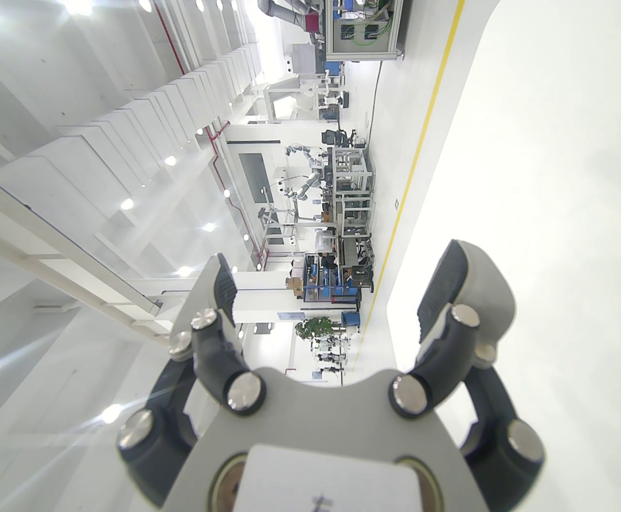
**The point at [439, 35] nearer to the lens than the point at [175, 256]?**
yes

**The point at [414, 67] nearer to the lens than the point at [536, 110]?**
no

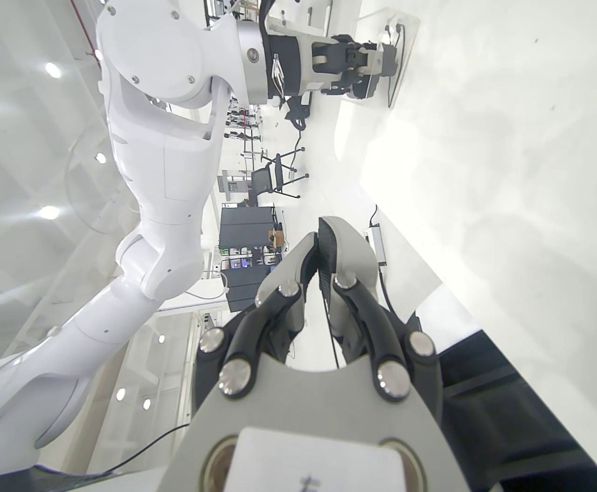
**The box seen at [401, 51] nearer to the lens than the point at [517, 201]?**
no

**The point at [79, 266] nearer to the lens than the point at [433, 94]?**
no

